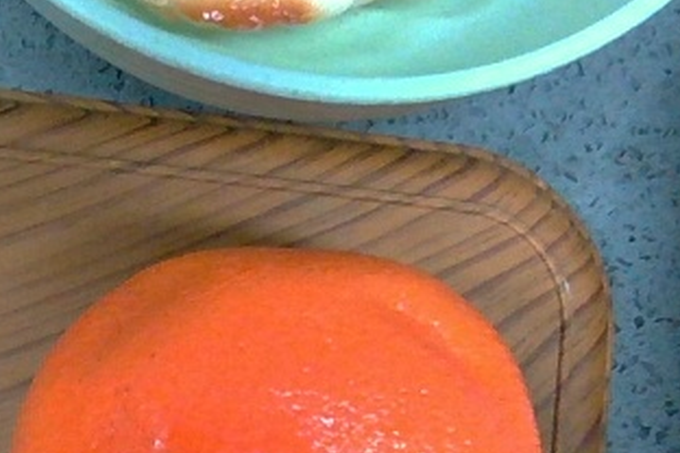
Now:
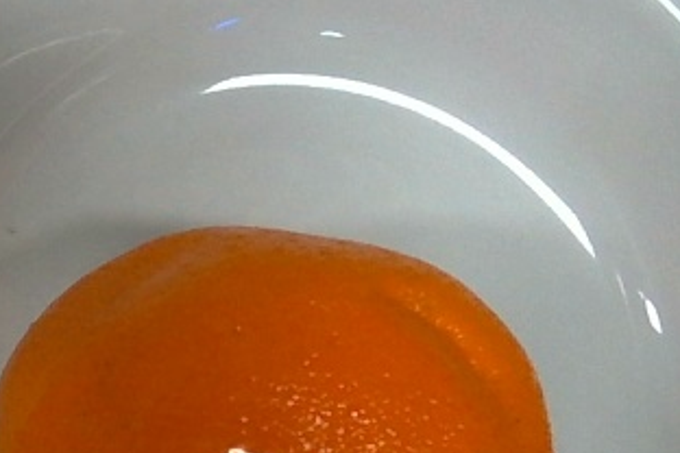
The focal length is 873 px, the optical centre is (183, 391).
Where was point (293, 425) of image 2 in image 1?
moved
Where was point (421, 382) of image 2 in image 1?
moved
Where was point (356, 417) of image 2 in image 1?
moved
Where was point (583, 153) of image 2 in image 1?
out of view
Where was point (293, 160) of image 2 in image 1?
out of view
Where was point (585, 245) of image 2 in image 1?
out of view
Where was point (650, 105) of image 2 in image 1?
out of view
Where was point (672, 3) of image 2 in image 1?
out of view
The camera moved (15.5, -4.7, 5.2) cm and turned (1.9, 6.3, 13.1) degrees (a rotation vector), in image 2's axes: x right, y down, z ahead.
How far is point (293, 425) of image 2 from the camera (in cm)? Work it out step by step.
Match in image 1: it moved, so can't triangulate
Estimated depth ≈ 8.0 cm
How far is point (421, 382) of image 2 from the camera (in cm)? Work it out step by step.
Match in image 1: it moved, so can't triangulate
Estimated depth ≈ 8.3 cm
